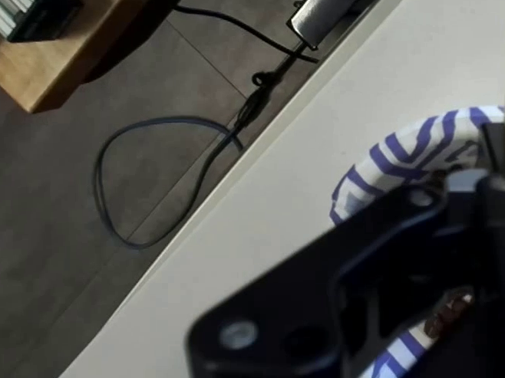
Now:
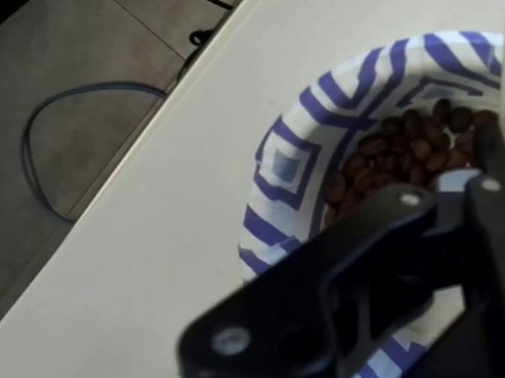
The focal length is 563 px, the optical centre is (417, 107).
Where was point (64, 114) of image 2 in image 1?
[134, 144]
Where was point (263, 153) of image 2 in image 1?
[338, 194]
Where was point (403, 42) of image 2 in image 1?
[453, 113]
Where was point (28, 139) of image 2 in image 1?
[101, 165]
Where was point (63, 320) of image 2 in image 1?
[159, 324]
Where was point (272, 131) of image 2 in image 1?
[346, 177]
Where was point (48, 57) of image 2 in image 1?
[125, 91]
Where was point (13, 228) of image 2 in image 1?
[79, 248]
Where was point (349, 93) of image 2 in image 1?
[409, 150]
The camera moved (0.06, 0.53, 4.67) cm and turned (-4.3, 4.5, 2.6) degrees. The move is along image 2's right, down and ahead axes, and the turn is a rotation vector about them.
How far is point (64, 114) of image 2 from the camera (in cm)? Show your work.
In image 1: (134, 144)
Lens distortion: small
Corrected for the turn = (134, 144) rotated by (4.3, -4.5, -2.6) degrees = (78, 117)
Disparity in x = 78 − 64 = 14 px
Pixels from centre = 78 − 417 = -339 px
Depth = (focal length × move right − pixels from centre × move ahead) / disparity = (563 × 0.06 − (-339) × 4.67) / 14 = (33.78 − (-1583.13)) / 14 = 1616.91 / 14 = 115.5 cm
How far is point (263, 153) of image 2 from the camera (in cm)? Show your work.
In image 1: (338, 194)
Lens distortion: small
Corrected for the turn = (338, 194) rotated by (4.3, -4.5, -2.6) degrees = (296, 157)
Disparity in x = 296 − 263 = 33 px
Pixels from centre = 296 − 417 = -121 px
Depth = (focal length × move right − pixels from centre × move ahead) / disparity = (563 × 0.06 − (-121) × 4.67) / 33 = (33.78 − (-565.07)) / 33 = 598.85 / 33 = 18.1 cm
